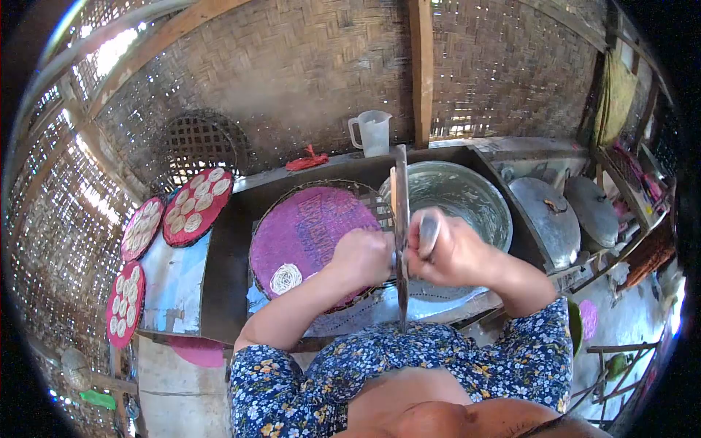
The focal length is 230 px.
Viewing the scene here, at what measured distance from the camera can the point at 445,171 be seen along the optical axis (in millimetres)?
722

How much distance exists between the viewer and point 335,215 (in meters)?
0.590

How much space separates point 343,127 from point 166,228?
2.561 feet

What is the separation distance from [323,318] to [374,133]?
0.657m

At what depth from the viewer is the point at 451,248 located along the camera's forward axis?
20.7cm

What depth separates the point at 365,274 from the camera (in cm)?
29.5

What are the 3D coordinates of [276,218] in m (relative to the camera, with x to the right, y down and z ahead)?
(-0.213, -0.005, 0.617)

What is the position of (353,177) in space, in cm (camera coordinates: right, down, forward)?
(1.0, -17.0, 88.6)

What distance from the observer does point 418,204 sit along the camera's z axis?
0.854 metres

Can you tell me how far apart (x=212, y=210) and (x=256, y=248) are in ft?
0.731

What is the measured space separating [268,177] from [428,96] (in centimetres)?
71.2

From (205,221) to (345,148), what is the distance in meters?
0.616

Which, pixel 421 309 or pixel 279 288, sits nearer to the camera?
pixel 279 288

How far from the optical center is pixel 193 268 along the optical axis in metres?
0.519

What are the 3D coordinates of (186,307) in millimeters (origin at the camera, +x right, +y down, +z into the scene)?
(-441, 233, 449)

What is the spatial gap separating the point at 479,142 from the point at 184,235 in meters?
1.244

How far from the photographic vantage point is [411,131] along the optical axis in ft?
2.795

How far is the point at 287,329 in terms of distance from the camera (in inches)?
11.06

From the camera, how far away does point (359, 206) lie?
1.957ft
